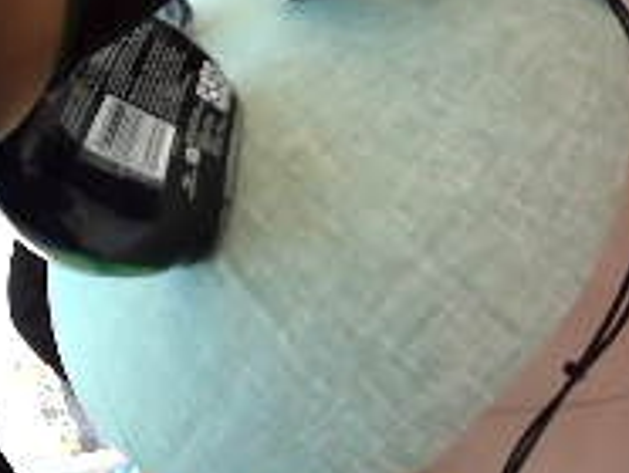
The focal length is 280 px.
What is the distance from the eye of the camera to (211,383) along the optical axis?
0.384 ft

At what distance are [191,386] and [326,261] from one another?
0.100 meters

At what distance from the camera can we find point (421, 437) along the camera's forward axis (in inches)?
3.02

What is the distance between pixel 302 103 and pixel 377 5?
8.1 cm

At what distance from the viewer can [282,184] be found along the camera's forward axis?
120 millimetres

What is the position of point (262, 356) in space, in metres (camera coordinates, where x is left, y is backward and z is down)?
(0.022, -0.108, 0.050)

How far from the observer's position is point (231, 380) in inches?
4.43

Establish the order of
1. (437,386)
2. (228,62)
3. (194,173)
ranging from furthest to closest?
1. (228,62)
2. (194,173)
3. (437,386)

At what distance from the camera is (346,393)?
0.091 meters

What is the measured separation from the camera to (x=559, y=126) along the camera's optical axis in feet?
0.236

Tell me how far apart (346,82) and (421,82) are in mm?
36

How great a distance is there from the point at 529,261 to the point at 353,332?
0.066m

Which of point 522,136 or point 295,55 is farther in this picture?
point 295,55

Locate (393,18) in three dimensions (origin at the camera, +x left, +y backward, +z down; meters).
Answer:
(-0.040, -0.114, -0.117)

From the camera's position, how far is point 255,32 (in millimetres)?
164

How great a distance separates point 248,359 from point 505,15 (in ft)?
0.685

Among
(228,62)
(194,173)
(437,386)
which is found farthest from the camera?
(228,62)

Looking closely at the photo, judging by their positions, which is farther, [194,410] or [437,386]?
[194,410]

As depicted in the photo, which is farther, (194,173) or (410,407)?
(194,173)

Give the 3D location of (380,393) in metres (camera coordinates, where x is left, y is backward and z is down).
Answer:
(-0.022, -0.086, 0.056)

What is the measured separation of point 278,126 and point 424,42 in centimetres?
8.4

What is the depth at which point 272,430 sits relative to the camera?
100 mm

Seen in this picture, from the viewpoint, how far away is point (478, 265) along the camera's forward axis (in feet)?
0.265
